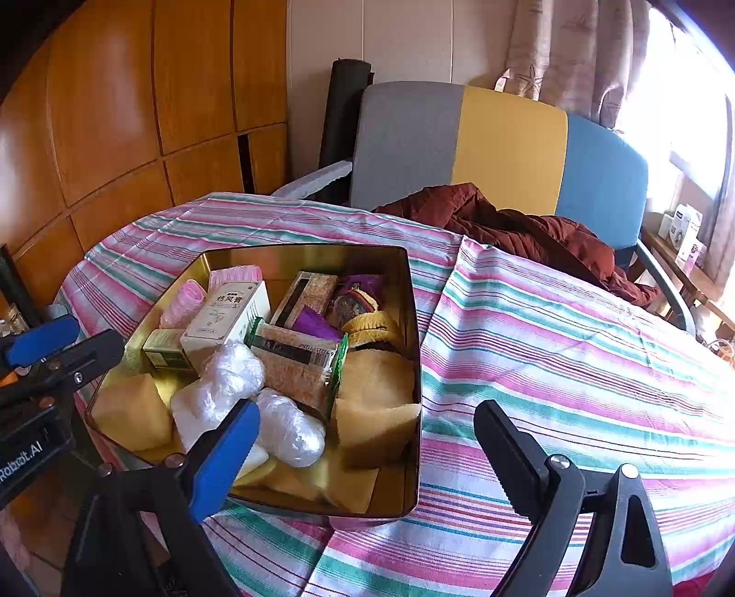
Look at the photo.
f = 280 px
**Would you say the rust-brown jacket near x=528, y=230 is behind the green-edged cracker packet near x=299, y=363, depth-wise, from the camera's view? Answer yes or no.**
Yes.

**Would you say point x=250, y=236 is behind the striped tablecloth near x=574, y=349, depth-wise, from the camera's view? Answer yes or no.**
Yes.

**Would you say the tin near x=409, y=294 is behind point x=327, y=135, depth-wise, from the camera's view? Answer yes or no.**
No.

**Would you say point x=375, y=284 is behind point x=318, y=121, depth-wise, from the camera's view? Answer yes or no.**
No.

